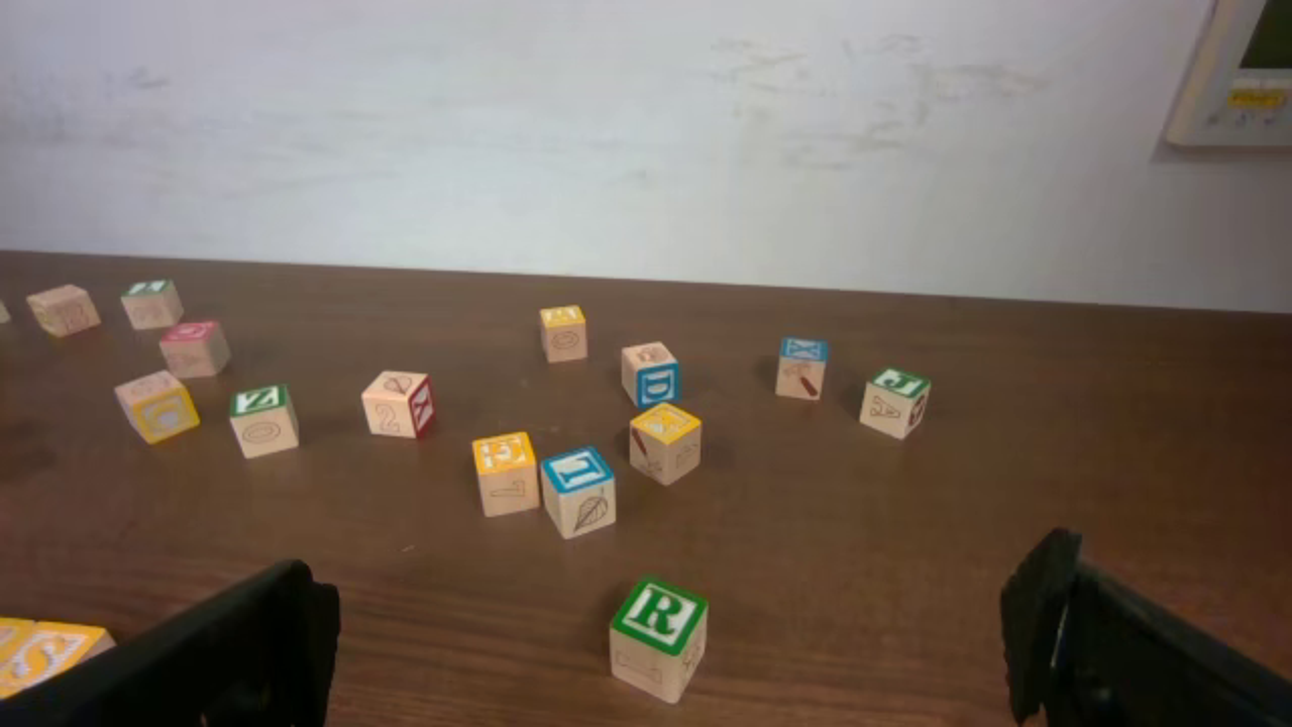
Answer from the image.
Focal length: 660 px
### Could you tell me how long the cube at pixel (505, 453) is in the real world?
approximately 4.2cm

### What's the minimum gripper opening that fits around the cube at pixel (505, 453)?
approximately 2.9cm

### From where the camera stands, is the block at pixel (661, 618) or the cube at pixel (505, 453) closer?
the block

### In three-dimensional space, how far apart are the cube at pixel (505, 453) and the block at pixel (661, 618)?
approximately 13.2cm

